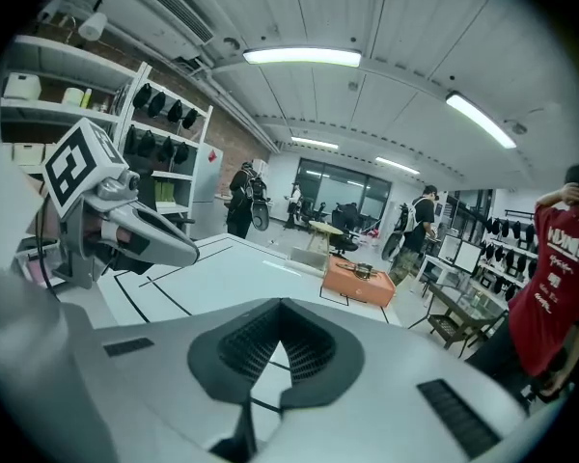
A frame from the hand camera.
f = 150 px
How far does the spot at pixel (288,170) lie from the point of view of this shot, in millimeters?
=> 4930 millimeters.
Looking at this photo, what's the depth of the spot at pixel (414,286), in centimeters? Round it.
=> Close to 260 centimeters.
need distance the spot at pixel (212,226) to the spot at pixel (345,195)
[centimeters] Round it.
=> It's about 438 centimeters.
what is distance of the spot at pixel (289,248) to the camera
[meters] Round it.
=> The camera is 3.15 meters from the spot at pixel (289,248).
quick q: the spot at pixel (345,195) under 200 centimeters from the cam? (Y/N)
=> N.
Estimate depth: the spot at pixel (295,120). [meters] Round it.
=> I'd say 3.07 meters.
